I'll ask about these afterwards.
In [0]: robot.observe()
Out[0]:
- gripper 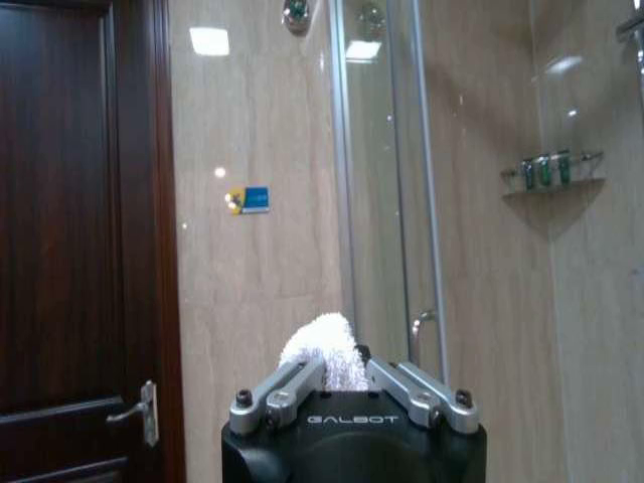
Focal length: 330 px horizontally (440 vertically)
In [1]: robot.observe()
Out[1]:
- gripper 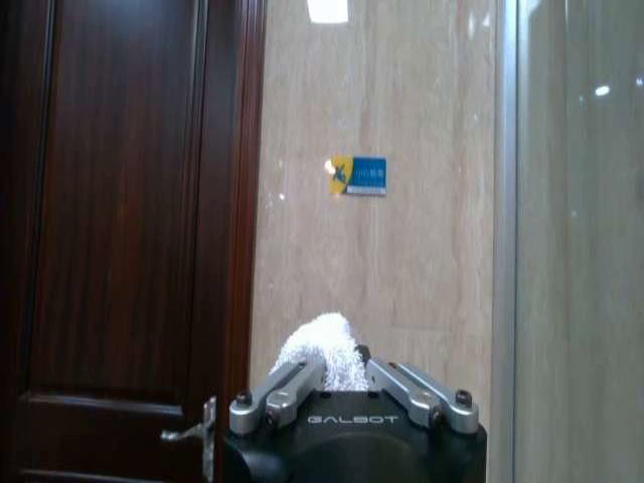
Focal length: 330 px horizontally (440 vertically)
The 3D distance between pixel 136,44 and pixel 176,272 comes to 47 centimetres.
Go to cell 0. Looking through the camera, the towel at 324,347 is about 18 centimetres away.
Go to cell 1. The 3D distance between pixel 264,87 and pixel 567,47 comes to 64 centimetres.
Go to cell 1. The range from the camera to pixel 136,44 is 88 centimetres.
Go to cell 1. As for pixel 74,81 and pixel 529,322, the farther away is pixel 74,81.
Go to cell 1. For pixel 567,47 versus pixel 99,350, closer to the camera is pixel 567,47.
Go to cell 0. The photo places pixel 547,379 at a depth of 126 centimetres.
